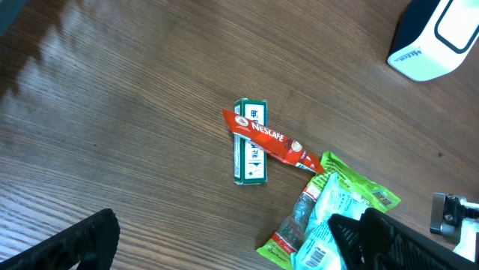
- What's the approach-axis offset to the red sachet from the fingertips?
- Approx. 7.0 inches.
- Could you tell me how far to the left or right the red sachet is from the fingers?
- For the red sachet: 1.9 inches to the right.
